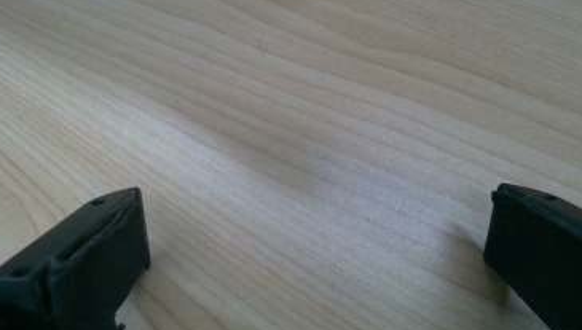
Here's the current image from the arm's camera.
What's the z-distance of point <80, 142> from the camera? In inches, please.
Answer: Point <80, 142> sits about 4.5 in away.
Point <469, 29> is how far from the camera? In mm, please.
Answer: 138 mm or so.
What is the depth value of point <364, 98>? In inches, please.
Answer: 4.8 in, roughly.
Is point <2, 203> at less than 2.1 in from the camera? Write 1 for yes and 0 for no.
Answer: 0
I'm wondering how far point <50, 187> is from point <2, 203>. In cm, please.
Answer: Around 1.4 cm.
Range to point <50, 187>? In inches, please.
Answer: 4.2 in or so.
